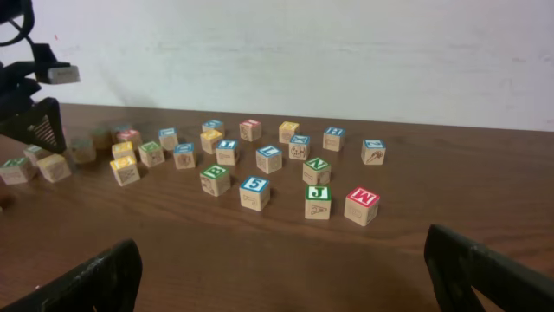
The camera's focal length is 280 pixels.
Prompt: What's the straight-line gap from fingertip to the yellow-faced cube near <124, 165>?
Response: About 15.3 inches.

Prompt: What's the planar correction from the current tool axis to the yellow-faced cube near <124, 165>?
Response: Left 8.8 inches; down 4.5 inches.

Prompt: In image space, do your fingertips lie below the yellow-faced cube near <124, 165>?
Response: Yes.

